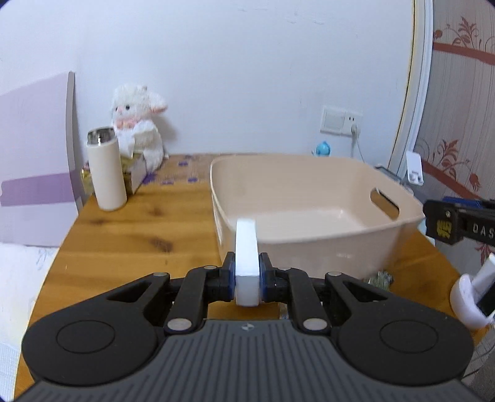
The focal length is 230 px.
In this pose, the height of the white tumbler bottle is 15 centimeters.
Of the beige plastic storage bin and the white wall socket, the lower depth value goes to the beige plastic storage bin.
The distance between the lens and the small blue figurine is 67 centimeters.
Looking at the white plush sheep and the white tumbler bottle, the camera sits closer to the white tumbler bottle.
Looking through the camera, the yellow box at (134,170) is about 45 centimeters away.
